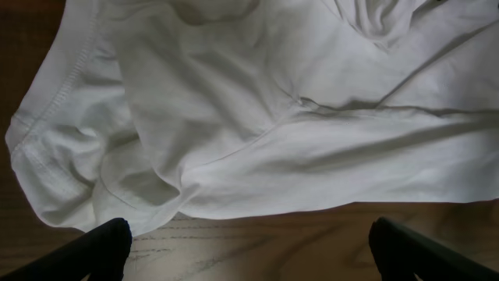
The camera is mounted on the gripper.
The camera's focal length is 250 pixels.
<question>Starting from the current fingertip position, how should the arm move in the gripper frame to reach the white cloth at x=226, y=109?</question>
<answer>21 mm to the left; 0 mm up; 136 mm forward.</answer>
